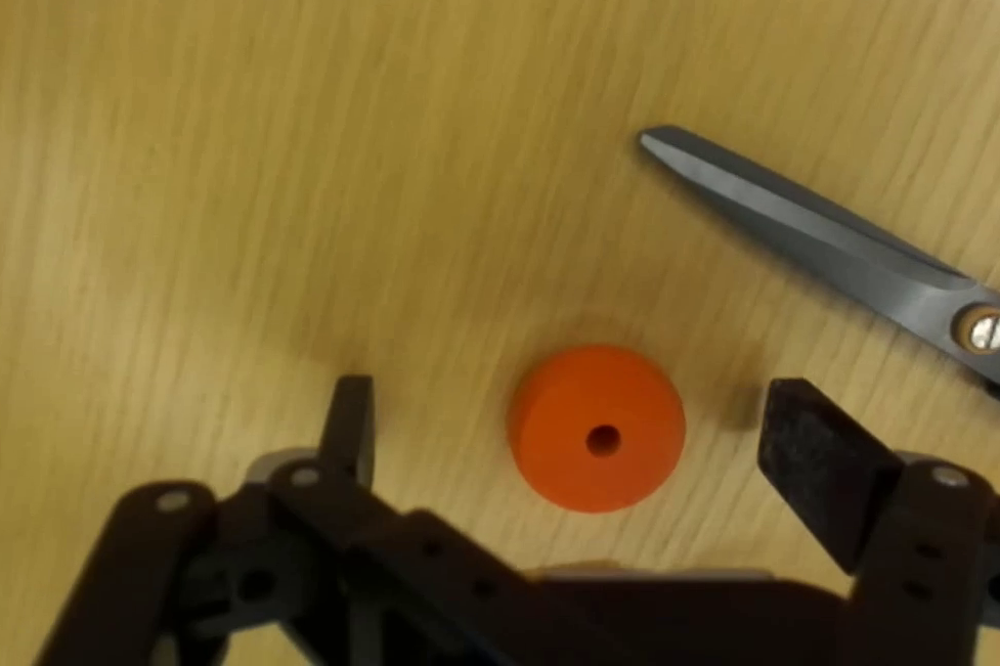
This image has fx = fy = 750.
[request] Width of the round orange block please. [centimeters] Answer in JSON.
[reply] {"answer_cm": 3.6}
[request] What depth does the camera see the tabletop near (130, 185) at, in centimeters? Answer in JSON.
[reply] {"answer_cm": 14.5}
